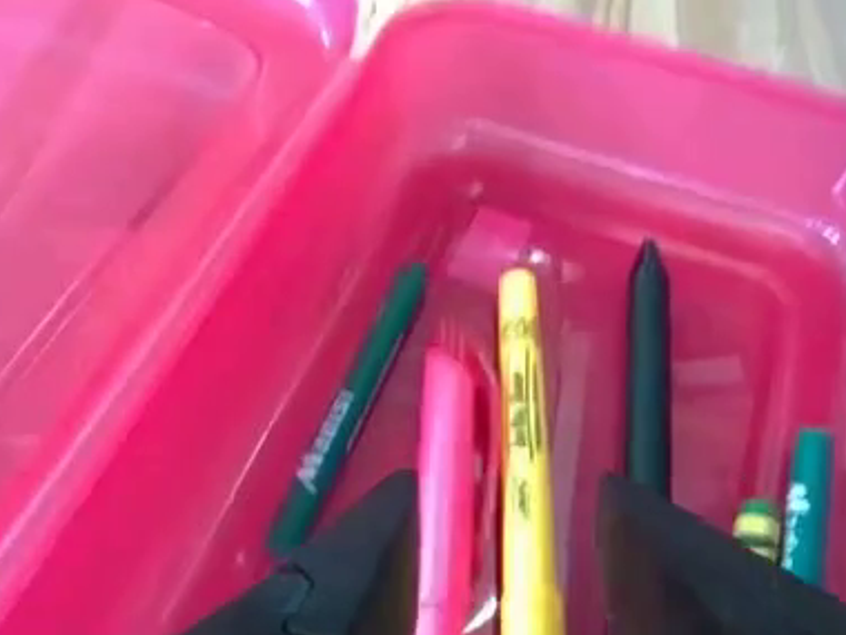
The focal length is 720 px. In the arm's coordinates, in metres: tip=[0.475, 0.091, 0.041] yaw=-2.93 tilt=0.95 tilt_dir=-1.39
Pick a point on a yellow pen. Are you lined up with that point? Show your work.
Yellow pen: pixel (517, 402)
Going straight down, the gripper lands at: (501, 573)
Error right in the picture ≈ 0.003 m
Error up in the picture ≈ 0.035 m
Picture right, in the arm's axes = (cos(yaw), sin(yaw)) = (cos(-2.93), sin(-2.93)) = (-0.978, -0.210)
Picture up, in the arm's axes = (-sin(yaw), cos(yaw)) = (0.210, -0.978)
Move = error right × picture right + error up × picture up = 0.003 × (-0.978, -0.210) + 0.035 × (0.210, -0.978) = (0.004, -0.035) m
Target = tip + move = (0.475, 0.091) + (0.004, -0.035) = (0.479, 0.056) m
Length of the move = √(0.004² + (-0.035)²) = 0.035 m
Lined up (within 0.02 m)? 0.035 ≥ 0.02, so no
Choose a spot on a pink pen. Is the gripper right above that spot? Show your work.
Pink pen: pixel (444, 457)
Going straight down, the gripper lands at: (501, 573)
Error right in the picture ≈ -0.012 m
Error up in the picture ≈ 0.022 m
Picture right, in the arm's axes = (cos(yaw), sin(yaw)) = (cos(-2.93), sin(-2.93)) = (-0.978, -0.210)
Picture up, in the arm's axes = (-sin(yaw), cos(yaw)) = (0.210, -0.978)
Move = error right × picture right + error up × picture up = -0.012 × (-0.978, -0.210) + 0.022 × (0.210, -0.978) = (0.016, -0.019) m
Target = tip + move = (0.475, 0.091) + (0.016, -0.019) = (0.491, 0.072) m
Length of the move = √(0.016² + (-0.019)²) = 0.025 m
Lined up (within 0.02 m)? 0.025 ≥ 0.02, so no
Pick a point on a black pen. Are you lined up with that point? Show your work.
Black pen: pixel (644, 368)
Going straight down, the gripper lands at: (501, 573)
Error right in the picture ≈ 0.032 m
Error up in the picture ≈ 0.044 m
Picture right, in the arm's axes = (cos(yaw), sin(yaw)) = (cos(-2.93), sin(-2.93)) = (-0.978, -0.210)
Picture up, in the arm's axes = (-sin(yaw), cos(yaw)) = (0.210, -0.978)
Move = error right × picture right + error up × picture up = 0.032 × (-0.978, -0.210) + 0.044 × (0.210, -0.978) = (-0.022, -0.050) m
Target = tip + move = (0.475, 0.091) + (-0.022, -0.050) = (0.453, 0.041) m
Length of the move = √((-0.022)² + (-0.050)²) = 0.055 m
Lined up (within 0.02 m)? 0.055 ≥ 0.02, so no
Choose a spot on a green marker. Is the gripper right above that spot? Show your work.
Green marker: pixel (337, 424)
Going straight down, the gripper lands at: (501, 573)
Error right in the picture ≈ -0.033 m
Error up in the picture ≈ 0.031 m
Picture right, in the arm's axes = (cos(yaw), sin(yaw)) = (cos(-2.93), sin(-2.93)) = (-0.978, -0.210)
Picture up, in the arm's axes = (-sin(yaw), cos(yaw)) = (0.210, -0.978)
Move = error right × picture right + error up × picture up = -0.033 × (-0.978, -0.210) + 0.031 × (0.210, -0.978) = (0.039, -0.023) m
Target = tip + move = (0.475, 0.091) + (0.039, -0.023) = (0.514, 0.068) m
Length of the move = √(0.039² + (-0.023)²) = 0.045 m
Lined up (within 0.02 m)? 0.045 ≥ 0.02, so no
